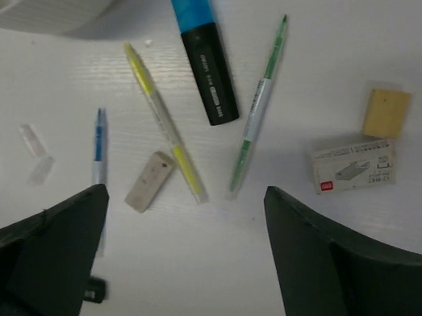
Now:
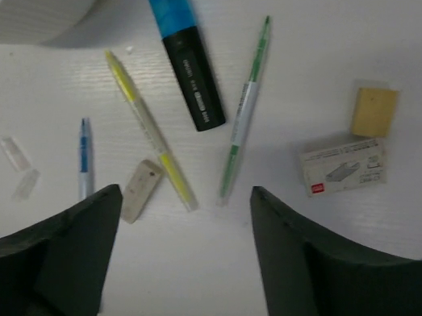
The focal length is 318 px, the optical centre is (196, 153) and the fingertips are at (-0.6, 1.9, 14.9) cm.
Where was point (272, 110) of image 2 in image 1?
[285, 108]
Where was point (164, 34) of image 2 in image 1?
[182, 29]
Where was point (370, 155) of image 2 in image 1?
[381, 155]
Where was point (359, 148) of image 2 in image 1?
[369, 148]
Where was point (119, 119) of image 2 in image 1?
[135, 111]
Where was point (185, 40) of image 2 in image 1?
[203, 36]
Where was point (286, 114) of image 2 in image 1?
[299, 112]
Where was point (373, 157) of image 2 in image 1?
[383, 157]
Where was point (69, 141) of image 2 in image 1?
[85, 130]
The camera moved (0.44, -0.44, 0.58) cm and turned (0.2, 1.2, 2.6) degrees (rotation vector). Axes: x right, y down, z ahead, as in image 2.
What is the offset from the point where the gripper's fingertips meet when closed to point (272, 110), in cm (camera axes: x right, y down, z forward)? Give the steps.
Match in image 1: (285, 108)
Lens distortion: small
Without the rotation = (285, 108) rotated by (-0.2, -1.2, -2.6) degrees = (276, 106)
Disparity in x = 276 − 272 = 4 px, too small to triangulate
Depth ≈ 23.5 cm
Right of the camera = (x − centre x) × depth / focal length = (272 − 196) × 23.5 / 318 = 5.6 cm
Down from the camera = (y − centre y) × depth / focal length = (110 − 153) × 23.5 / 318 = -3.2 cm
Offset = (right, down, depth) − fingertips = (5.6, -3.2, 23.5) − (-0.6, 1.9, 14.9) = (6.2, -5.1, 8.6) cm
Would closing now pinch that exact spot? no
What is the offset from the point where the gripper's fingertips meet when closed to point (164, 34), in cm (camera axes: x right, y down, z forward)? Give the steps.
Match in image 1: (182, 29)
Lens distortion: small
Without the rotation = (182, 29) rotated by (-0.2, -1.2, -2.6) degrees = (170, 31)
Disparity in x = 170 − 164 = 6 px, too small to triangulate
Depth ≈ 22.5 cm
Right of the camera = (x − centre x) × depth / focal length = (164 − 196) × 22.5 / 318 = -2.3 cm
Down from the camera = (y − centre y) × depth / focal length = (34 − 153) × 22.5 / 318 = -8.4 cm
Offset = (right, down, depth) − fingertips = (-2.3, -8.4, 22.5) − (-0.6, 1.9, 14.9) = (-1.7, -10.3, 7.6) cm
Would closing now pinch that exact spot? no
